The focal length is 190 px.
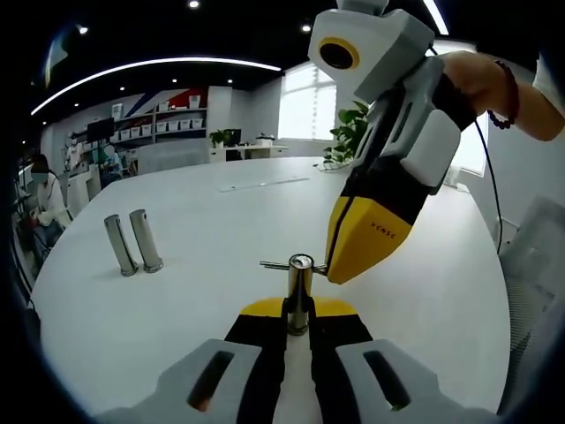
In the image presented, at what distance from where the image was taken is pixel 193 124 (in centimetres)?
409.9

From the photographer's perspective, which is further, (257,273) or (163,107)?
(163,107)

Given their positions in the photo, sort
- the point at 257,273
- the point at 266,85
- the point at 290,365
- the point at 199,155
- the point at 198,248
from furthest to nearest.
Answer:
the point at 266,85 > the point at 199,155 > the point at 198,248 > the point at 257,273 > the point at 290,365

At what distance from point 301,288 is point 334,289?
0.237 ft

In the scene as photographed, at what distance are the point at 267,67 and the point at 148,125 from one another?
3.305m

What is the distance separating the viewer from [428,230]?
0.288m

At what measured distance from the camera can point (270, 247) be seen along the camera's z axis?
22.2 centimetres

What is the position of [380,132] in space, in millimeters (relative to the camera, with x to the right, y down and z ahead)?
(52, -51, 99)

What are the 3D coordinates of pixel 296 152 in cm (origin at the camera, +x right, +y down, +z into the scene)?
(2.0, -134.3, 381.9)

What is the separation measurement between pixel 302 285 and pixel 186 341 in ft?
0.313

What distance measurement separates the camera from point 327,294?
0.507ft

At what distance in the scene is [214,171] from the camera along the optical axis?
689mm

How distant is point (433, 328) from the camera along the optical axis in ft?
0.345

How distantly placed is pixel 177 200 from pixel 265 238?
0.262 metres

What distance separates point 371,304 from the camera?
0.141m

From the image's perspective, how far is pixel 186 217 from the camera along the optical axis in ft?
0.928

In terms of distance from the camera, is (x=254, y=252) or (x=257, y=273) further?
(x=254, y=252)

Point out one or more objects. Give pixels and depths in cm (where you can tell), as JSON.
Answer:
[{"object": "upright metal pin", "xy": [300, 286], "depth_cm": 10.1}, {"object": "thin cotter pin", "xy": [281, 263]}]
